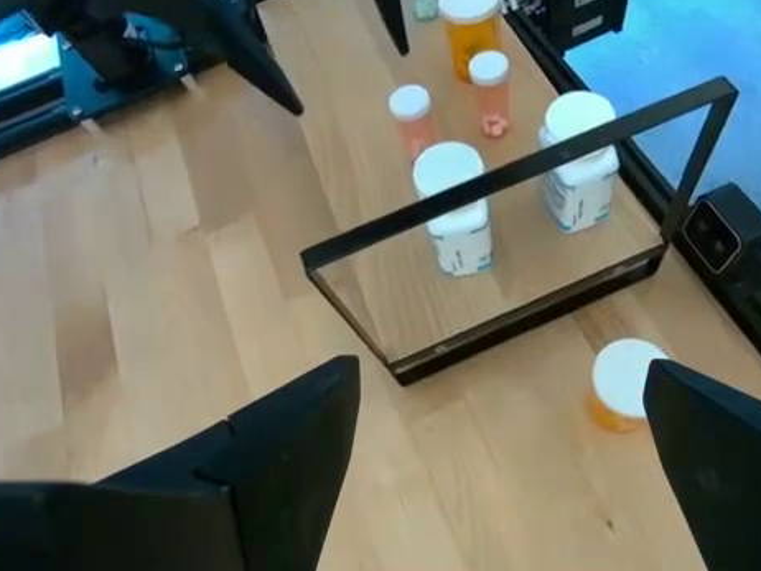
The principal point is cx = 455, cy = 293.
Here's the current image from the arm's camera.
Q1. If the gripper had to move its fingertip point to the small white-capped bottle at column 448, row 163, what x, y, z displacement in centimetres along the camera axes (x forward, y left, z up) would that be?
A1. (18.6, 1.4, 9.1)

